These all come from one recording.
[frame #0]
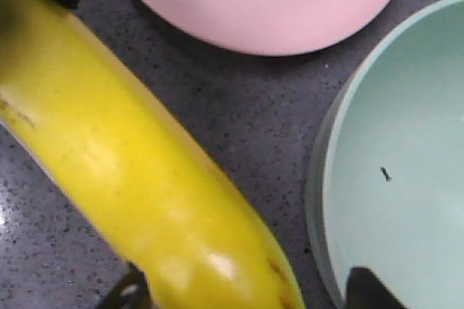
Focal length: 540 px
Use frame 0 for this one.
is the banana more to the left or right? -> left
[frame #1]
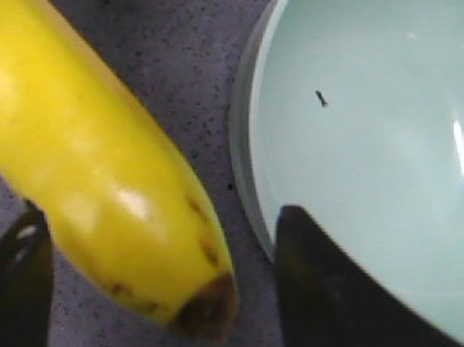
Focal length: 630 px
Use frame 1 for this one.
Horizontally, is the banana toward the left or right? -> left
